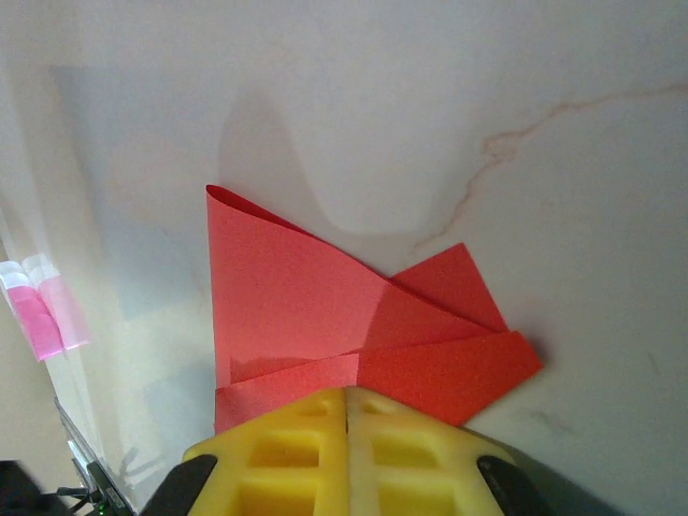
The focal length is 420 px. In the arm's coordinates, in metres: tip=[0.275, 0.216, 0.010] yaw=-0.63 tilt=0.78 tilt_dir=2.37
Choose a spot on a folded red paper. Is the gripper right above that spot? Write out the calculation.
Folded red paper: at (312, 301)
Where the gripper would land: (352, 405)
Offset right in the image ≈ -0.010 m
Offset up in the image ≈ 0.024 m
Image right, in the arm's axes = (cos(yaw), sin(yaw)) = (cos(-0.63), sin(-0.63)) = (0.808, -0.589)
Image up, in the arm's axes = (-sin(yaw), cos(yaw)) = (0.589, 0.808)
Move = offset right · image right + offset up · image up = -0.010 · (0.808, -0.589) + 0.024 · (0.589, 0.808) = (0.006, 0.025) m
Target = tip + move = (0.275, 0.216) + (0.006, 0.025) = (0.281, 0.241) m
Length of the move = √(0.006² + 0.025²) = 0.026 m
Lined up (within 0.02 m)? 0.026 ≥ 0.02, so no
